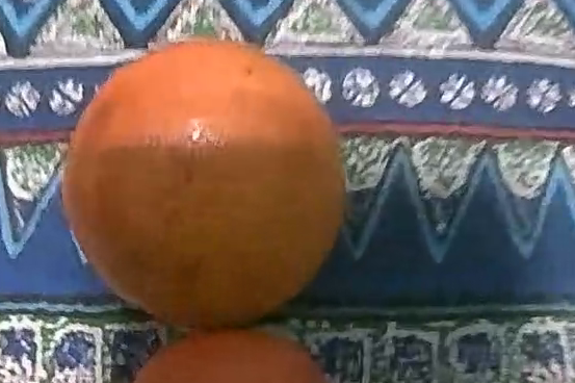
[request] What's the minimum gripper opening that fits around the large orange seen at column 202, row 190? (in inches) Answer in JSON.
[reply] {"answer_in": 2.3}
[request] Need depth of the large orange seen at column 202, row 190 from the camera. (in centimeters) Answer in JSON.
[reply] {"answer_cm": 12.3}
